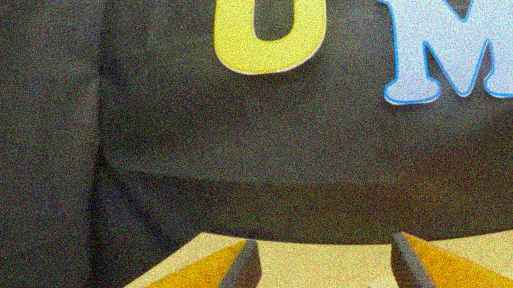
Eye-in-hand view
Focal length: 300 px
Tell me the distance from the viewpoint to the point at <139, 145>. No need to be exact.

76 centimeters

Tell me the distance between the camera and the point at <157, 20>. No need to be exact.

72 centimeters

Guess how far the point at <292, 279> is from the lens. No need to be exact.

48 centimeters

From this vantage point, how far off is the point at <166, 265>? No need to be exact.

55 centimeters

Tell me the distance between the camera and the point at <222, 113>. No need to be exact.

64 centimeters

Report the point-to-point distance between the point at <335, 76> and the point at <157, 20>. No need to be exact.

53 centimeters

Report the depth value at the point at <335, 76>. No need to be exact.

53 centimeters

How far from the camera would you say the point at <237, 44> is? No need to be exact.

61 centimeters

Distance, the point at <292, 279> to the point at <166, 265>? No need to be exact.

26 centimeters

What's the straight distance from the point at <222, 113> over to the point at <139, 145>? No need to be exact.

29 centimeters

